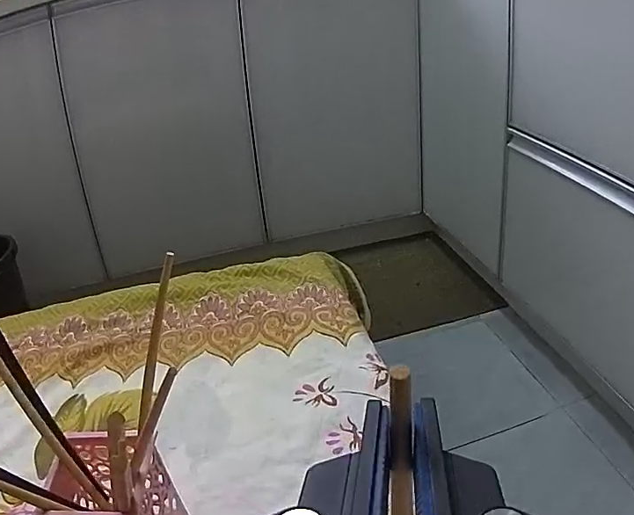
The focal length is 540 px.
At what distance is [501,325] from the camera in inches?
41.92

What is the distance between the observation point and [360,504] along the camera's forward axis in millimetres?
85

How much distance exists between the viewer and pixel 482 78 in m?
0.949

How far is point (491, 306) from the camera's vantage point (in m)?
1.133

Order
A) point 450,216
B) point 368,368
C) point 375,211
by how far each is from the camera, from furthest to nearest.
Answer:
point 375,211
point 450,216
point 368,368

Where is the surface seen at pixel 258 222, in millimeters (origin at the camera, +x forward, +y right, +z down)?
(1291, -141, -83)

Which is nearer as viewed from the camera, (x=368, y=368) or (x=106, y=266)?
(x=368, y=368)

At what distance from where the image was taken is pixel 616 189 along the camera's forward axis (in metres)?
0.654

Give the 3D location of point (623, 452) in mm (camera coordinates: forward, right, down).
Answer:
(725, 483, 312)

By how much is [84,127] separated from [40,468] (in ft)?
2.725

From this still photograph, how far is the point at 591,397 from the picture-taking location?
2.774 feet

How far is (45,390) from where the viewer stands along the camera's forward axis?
0.538 meters

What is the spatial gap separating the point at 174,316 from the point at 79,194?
2.143 feet

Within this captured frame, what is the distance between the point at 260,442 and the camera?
0.458m

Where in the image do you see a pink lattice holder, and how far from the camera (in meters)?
(130, 514), 0.285 meters

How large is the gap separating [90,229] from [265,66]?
53.9 cm

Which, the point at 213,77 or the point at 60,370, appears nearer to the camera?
the point at 60,370

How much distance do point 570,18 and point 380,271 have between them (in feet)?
2.567

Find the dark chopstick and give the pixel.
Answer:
(33, 408)
